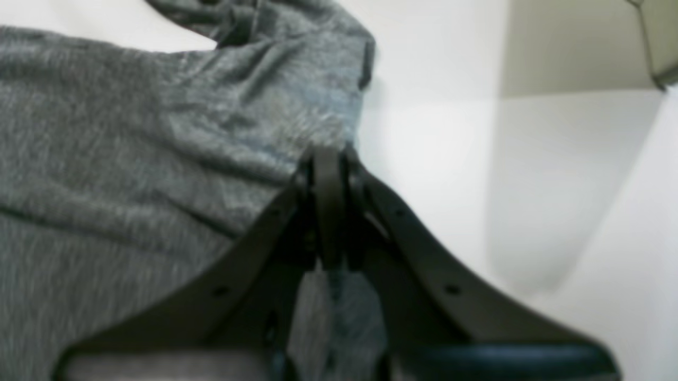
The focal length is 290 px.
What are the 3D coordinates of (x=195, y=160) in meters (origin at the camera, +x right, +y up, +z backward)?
(-0.083, 0.018, -0.167)

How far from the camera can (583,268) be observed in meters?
0.205

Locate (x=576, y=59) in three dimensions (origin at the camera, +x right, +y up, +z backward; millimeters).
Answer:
(201, 113, -245)

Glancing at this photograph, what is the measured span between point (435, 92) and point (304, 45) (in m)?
0.101

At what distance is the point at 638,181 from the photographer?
0.228 meters

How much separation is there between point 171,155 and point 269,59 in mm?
82

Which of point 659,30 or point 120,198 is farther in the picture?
point 659,30

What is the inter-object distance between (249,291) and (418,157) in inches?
6.75

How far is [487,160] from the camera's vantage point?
0.698 feet

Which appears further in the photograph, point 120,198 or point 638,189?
point 638,189

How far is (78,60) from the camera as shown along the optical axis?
0.169 meters

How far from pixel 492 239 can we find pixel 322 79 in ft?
0.516

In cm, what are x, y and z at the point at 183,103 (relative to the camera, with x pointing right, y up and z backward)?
(-9.3, 5.2, -17.1)

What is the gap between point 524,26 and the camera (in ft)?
0.800

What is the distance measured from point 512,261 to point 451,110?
0.116 m

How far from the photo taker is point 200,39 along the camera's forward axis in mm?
197

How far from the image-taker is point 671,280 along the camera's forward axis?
21.3cm

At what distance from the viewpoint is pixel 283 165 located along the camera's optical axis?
0.164 meters

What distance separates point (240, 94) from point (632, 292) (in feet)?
0.994

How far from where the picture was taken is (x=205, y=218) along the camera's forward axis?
0.523 ft
